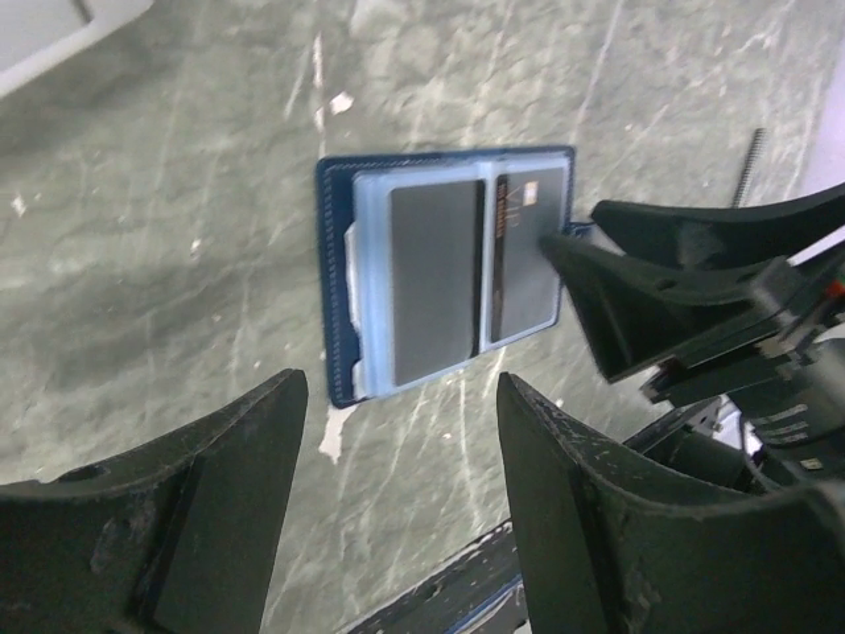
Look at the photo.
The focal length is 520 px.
From the end effector fingertips to the card holder at (439, 276) it is eight centimetres.
